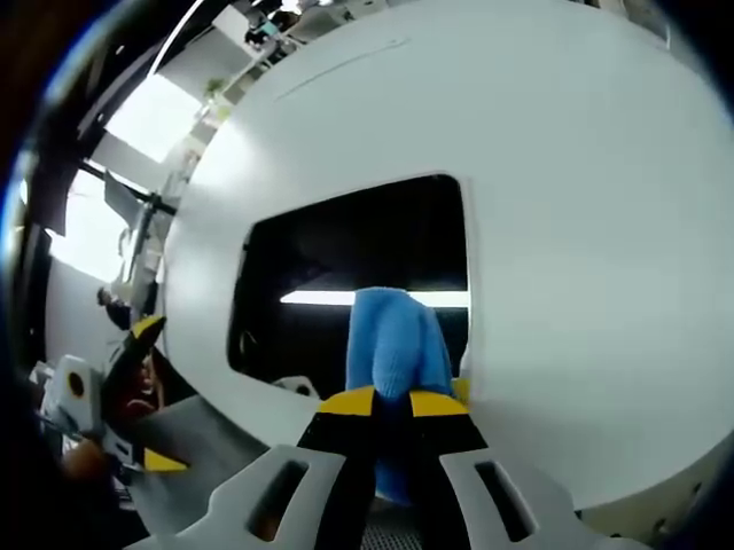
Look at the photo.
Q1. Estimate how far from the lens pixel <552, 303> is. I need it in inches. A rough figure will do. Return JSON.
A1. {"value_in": 4}

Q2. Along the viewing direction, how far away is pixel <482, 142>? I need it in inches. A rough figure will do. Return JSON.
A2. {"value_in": 6}

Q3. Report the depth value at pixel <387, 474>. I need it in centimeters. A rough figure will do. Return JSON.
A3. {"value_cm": 9}

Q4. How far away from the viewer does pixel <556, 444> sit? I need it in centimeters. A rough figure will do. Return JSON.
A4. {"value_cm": 9}

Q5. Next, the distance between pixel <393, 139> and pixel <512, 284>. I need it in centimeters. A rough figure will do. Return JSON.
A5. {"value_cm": 16}

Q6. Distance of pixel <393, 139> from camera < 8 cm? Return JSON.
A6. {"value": false}

